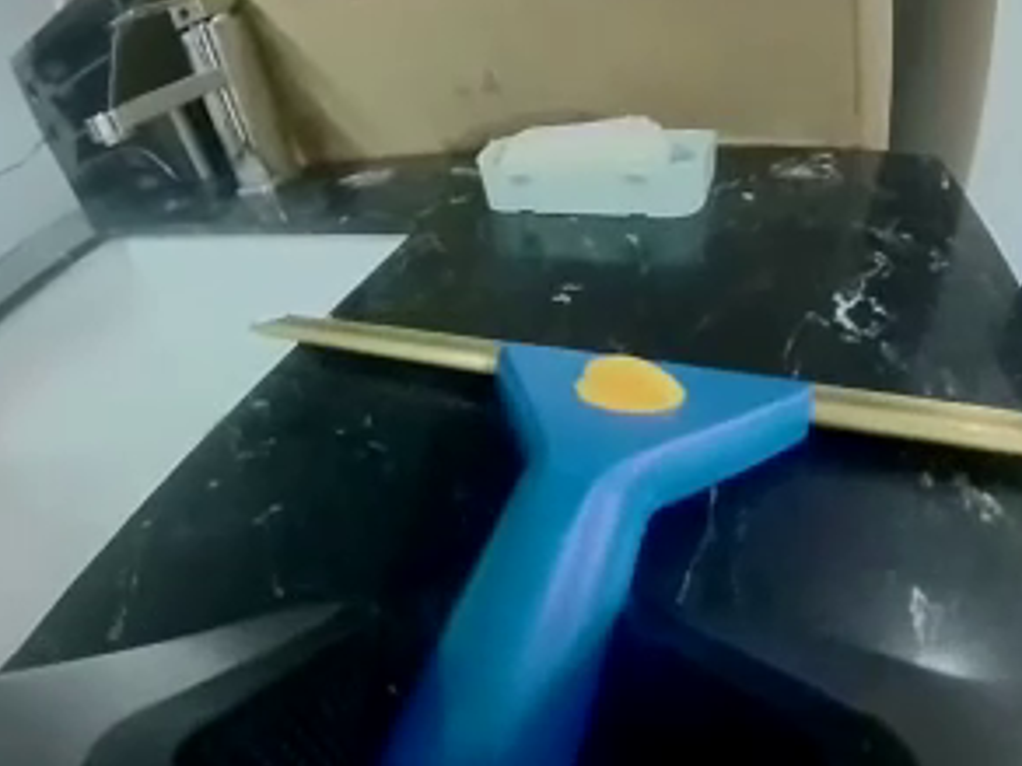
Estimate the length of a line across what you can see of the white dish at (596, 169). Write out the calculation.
True size ≈ 12.7 cm
Edge pixels: (477, 162), (712, 169)
Size in pixels = √((712 − 477)² + (169 − 162)²) = 235 px
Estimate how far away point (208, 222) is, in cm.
42.9
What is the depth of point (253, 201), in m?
0.44
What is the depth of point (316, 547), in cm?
13.4
